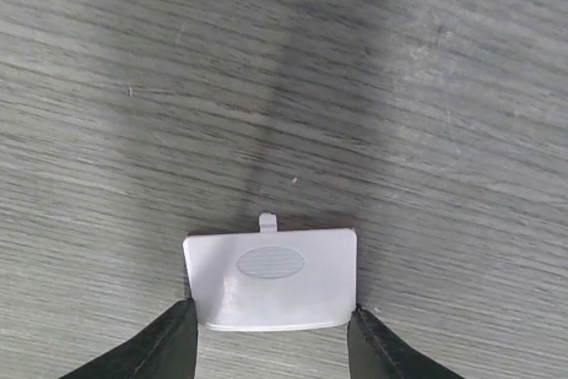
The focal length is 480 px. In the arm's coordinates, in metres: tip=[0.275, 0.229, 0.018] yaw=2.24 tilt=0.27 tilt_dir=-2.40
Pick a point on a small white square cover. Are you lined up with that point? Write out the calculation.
Small white square cover: at (271, 280)
Where the gripper would land: (272, 316)
Gap right in the picture: about 0.000 m
Gap up in the picture: about 0.014 m
Picture right, in the arm's axes = (cos(yaw), sin(yaw)) = (cos(2.24), sin(2.24)) = (-0.620, 0.784)
Picture up, in the arm's axes = (-sin(yaw), cos(yaw)) = (-0.784, -0.620)
Move = gap right * picture right + gap up * picture up = 0.000 * (-0.620, 0.784) + 0.014 * (-0.784, -0.620) = (-0.011, -0.009) m
New position = tip + move = (0.275, 0.229) + (-0.011, -0.009) = (0.264, 0.220) m
Distance to move = sqrt((-0.011)^2 + (-0.009)^2) = 0.014 m
Lined up (within 0.02 m)? 0.014 < 0.02, so yes
